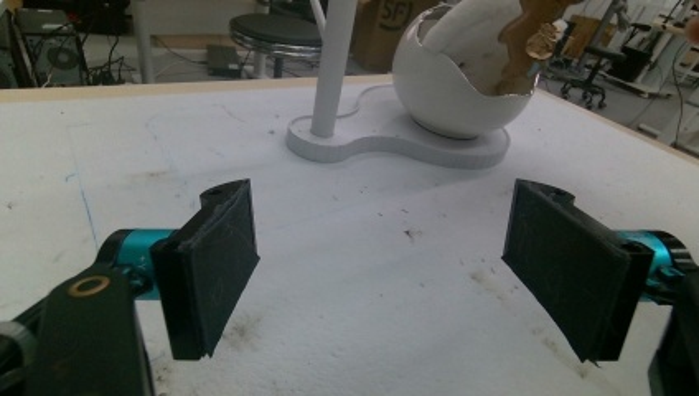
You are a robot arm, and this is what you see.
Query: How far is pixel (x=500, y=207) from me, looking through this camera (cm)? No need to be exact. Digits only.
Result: 30
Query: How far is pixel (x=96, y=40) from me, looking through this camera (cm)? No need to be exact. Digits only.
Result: 210
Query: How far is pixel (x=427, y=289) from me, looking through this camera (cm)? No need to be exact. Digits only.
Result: 21
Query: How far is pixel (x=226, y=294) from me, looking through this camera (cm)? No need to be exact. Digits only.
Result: 8
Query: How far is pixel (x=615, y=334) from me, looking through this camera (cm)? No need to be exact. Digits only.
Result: 7
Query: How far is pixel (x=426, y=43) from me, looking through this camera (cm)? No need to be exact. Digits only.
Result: 30
